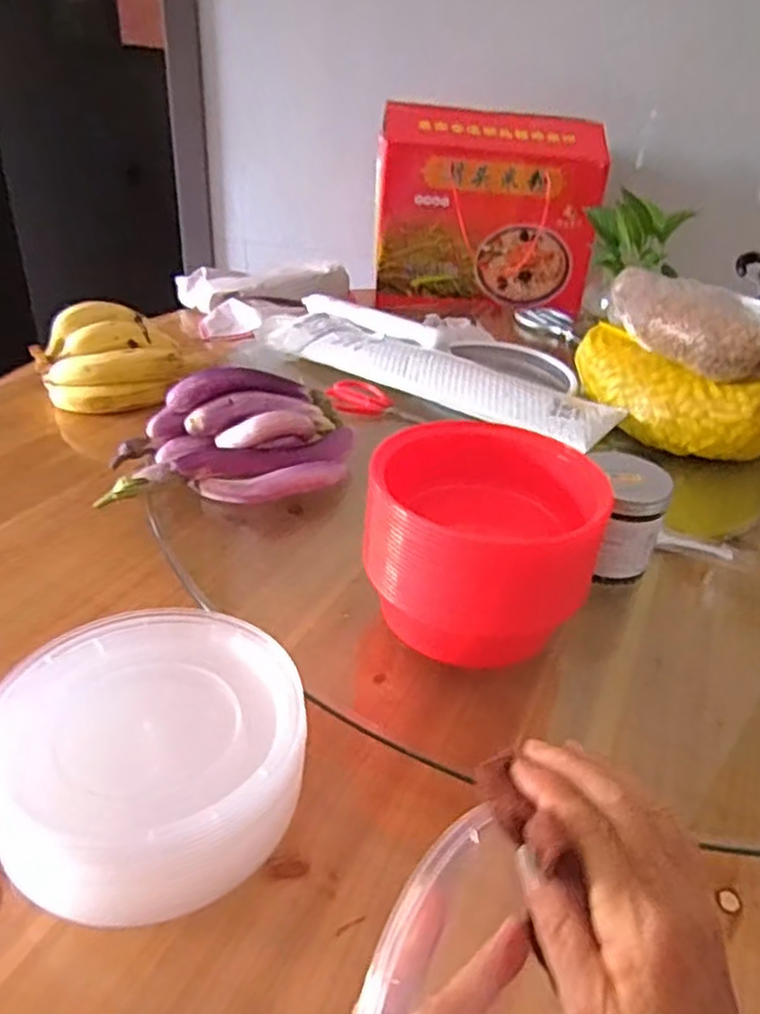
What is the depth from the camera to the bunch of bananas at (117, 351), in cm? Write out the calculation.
Opposite edges: (33, 357), (184, 357)
Actual size across the view ≈ 18.8 cm
Size in the image = 184 - 33 = 151 px
Focal length ≈ 730 px
Depth = focal length * actual size / size in the image = 730 * 18.8 / 151 = 90.9 cm
